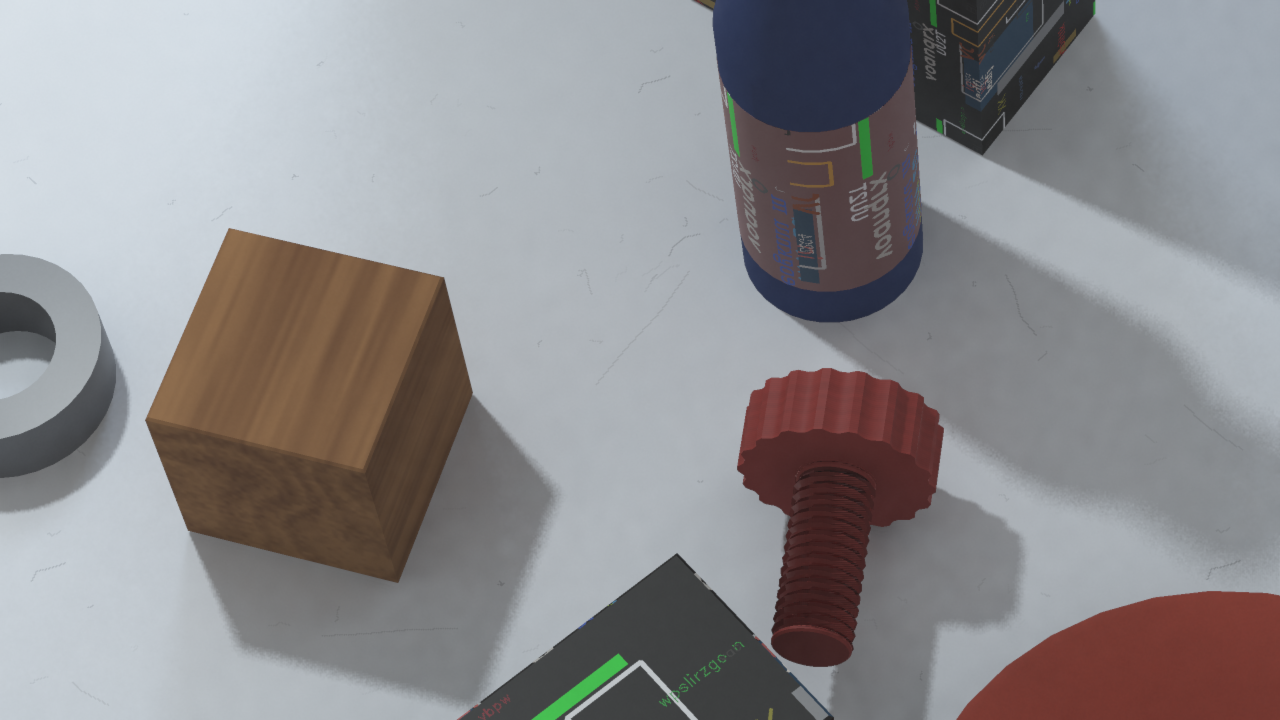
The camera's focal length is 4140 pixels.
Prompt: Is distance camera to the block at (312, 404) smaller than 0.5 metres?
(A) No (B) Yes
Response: (A) No

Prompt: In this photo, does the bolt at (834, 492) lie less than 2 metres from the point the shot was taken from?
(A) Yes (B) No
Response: (A) Yes

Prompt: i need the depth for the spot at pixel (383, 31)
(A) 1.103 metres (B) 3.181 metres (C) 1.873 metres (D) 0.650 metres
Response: (A) 1.103 metres

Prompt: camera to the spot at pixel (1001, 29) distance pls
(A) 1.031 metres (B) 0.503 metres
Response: (A) 1.031 metres

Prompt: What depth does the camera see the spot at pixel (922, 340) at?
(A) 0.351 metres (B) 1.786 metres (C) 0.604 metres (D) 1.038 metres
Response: (D) 1.038 metres

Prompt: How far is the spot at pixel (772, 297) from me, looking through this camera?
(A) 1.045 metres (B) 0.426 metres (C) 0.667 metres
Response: (A) 1.045 metres

